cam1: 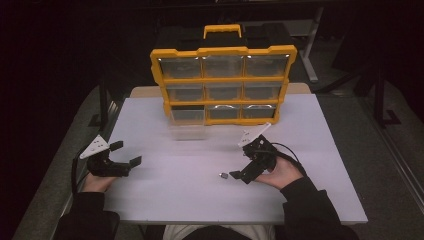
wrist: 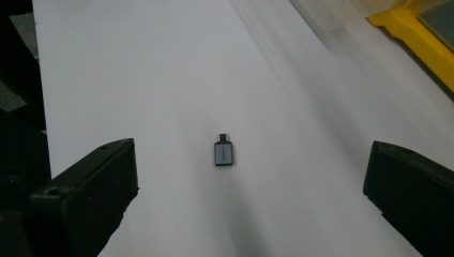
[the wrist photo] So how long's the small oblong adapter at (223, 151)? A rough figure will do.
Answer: 26 mm
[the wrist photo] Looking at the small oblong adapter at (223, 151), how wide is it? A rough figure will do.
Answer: 14 mm
